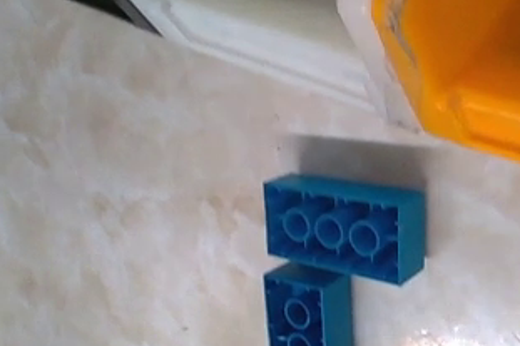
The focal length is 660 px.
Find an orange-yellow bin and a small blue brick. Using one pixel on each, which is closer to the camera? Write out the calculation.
Orange-yellow bin: at (490, 47), depth ≈ 19.7 cm
Small blue brick: at (353, 228), depth ≈ 25.0 cm
Depths: 19.7 < 25.0
Closer: orange-yellow bin
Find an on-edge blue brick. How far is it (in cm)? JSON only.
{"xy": [308, 301], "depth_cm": 27.5}
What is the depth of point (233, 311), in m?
0.333
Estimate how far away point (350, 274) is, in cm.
28.2
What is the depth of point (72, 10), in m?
0.359
